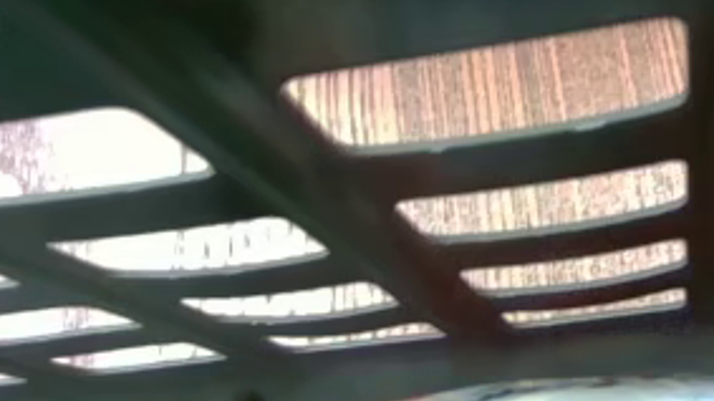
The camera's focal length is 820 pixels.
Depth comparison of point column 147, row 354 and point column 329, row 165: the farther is point column 147, row 354.
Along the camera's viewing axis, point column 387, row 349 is 13 centimeters out.
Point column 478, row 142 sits 6 centimeters from the camera.
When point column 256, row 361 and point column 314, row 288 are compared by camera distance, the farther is point column 256, row 361.
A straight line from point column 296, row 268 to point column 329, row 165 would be 3 centimeters long.
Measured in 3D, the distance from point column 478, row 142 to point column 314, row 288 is 4 centimeters.
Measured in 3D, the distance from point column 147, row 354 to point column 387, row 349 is 4 centimeters.
